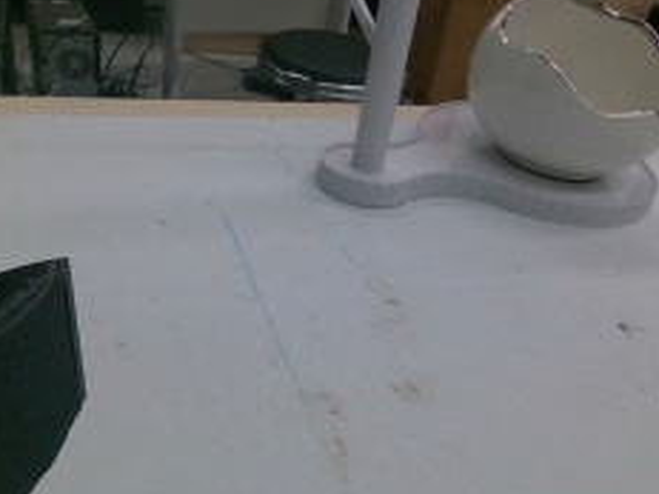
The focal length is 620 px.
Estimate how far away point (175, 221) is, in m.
0.320
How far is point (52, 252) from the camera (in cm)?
28.3
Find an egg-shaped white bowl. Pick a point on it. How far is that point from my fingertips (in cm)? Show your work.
Where the fingertips would meet: pixel (366, 292), depth ≈ 11.4 cm
Egg-shaped white bowl: pixel (554, 118), depth ≈ 36.0 cm
Ahead = object depth − fingertip depth = 36.0 − 11.4 = 24.6 cm
Right of the fingertips ≈ 13.0 cm
Down from the fingertips ≈ -8.5 cm
Straight-line distance = √(ahead² + right² + down²) = √(24.6² + 13.0² + (-8.5)²) = 29.1 cm
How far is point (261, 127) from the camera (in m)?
0.438
